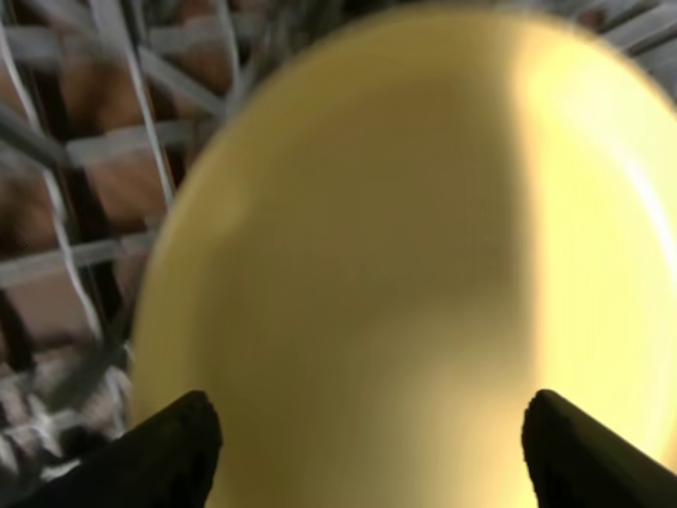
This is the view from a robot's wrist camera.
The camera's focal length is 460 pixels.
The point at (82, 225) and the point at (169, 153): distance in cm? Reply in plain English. Best guess: 4.3cm.
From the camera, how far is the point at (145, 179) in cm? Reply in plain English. I'd say 18.6cm.
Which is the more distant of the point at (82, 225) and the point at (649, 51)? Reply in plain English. I'd go with the point at (649, 51).
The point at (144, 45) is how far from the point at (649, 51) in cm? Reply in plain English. About 26.7cm, straight-line.
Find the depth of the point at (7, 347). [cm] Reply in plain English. Somewhere near 17.7cm.
